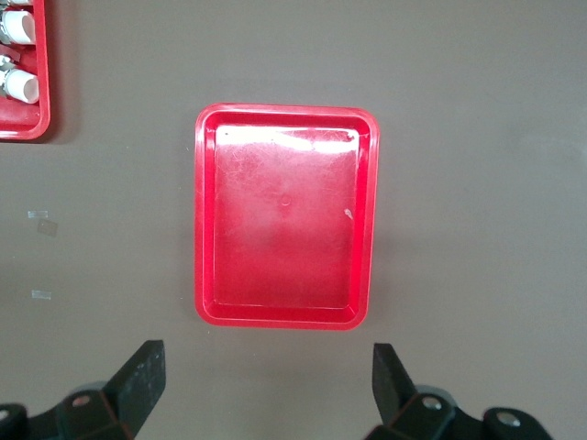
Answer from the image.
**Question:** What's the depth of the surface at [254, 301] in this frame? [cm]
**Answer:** 57.1 cm

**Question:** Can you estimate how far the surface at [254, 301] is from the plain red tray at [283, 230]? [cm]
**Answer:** 12.4 cm

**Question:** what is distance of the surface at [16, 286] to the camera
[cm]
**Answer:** 57.1 cm

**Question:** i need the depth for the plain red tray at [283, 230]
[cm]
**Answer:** 55.6 cm

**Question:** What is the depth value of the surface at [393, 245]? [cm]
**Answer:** 56.0 cm

